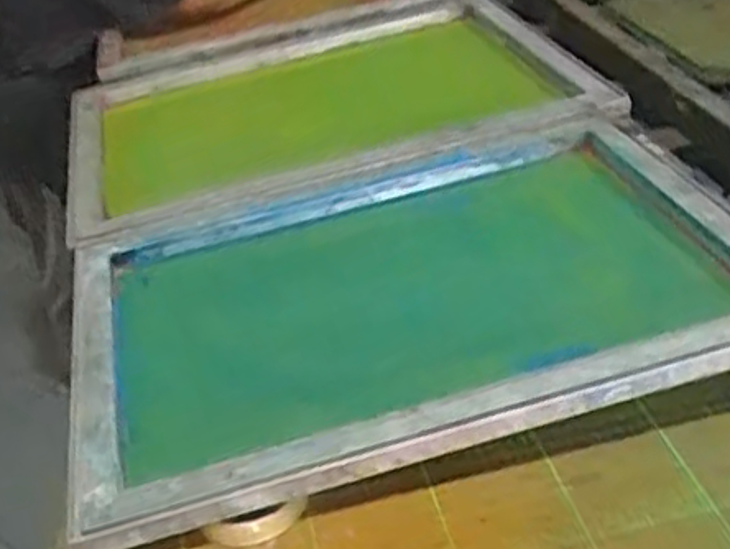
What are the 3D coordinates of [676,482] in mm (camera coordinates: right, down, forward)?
(247, 165, 746)

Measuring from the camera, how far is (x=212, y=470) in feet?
2.477

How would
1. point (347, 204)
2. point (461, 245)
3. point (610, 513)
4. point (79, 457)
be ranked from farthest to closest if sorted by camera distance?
point (347, 204)
point (461, 245)
point (79, 457)
point (610, 513)

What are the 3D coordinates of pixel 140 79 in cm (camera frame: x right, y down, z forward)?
(-38.5, -33.4, 159.6)

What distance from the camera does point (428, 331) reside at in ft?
3.134

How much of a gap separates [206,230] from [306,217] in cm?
12.0

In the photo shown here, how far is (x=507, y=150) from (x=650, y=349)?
0.456 metres

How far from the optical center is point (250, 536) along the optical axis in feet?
2.441

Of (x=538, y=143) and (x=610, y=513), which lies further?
(x=538, y=143)

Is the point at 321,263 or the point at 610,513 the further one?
the point at 321,263

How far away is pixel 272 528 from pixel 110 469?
16.4 centimetres

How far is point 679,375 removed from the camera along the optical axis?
79.3 centimetres

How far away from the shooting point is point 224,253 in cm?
110.6

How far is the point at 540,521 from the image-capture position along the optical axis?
2.360ft

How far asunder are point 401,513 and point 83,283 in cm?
46.5

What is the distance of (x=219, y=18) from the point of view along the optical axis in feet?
5.928

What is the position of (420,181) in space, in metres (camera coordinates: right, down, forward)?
(0.068, -0.116, 1.161)

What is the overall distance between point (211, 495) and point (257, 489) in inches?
1.43

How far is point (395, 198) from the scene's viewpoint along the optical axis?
45.42 inches

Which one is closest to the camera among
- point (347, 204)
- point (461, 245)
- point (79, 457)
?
point (79, 457)

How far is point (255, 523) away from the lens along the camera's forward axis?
2.446 ft

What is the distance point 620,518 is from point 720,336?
187 millimetres

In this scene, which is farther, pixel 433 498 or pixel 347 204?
pixel 347 204
